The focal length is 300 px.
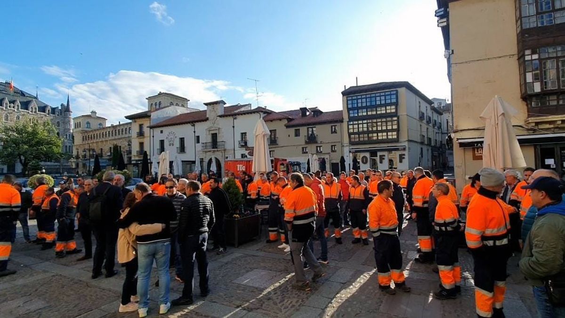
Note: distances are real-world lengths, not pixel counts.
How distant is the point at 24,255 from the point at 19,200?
88.9 inches

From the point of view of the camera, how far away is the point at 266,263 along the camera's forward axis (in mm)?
6410

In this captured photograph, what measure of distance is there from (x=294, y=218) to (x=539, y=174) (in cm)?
342

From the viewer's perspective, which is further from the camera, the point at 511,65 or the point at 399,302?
the point at 511,65

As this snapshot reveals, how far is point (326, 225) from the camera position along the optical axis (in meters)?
8.76

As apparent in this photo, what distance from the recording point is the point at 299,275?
4.96 m

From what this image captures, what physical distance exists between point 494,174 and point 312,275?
3.38 m

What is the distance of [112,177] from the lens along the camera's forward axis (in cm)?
620

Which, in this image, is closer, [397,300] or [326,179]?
[397,300]

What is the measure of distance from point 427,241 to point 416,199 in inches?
35.8

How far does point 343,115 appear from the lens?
36.2m

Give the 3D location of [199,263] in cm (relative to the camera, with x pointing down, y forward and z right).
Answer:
(167, 482, -133)

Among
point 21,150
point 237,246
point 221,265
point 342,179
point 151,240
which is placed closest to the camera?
point 151,240

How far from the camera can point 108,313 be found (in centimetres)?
434

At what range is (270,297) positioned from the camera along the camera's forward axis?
4730 mm

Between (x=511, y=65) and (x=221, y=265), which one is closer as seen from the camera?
(x=221, y=265)

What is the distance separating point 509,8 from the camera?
49.9 feet

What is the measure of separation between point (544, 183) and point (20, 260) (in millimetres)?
9898

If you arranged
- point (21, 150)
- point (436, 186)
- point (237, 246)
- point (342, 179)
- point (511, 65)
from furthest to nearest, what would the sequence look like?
point (21, 150) → point (511, 65) → point (342, 179) → point (237, 246) → point (436, 186)

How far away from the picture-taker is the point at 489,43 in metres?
15.6

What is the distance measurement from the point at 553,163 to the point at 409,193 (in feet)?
33.1

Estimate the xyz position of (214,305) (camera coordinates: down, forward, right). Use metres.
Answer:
(2.18, 4.48, -1.01)

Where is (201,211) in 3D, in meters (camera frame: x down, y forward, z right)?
(0.82, 4.71, -1.26)
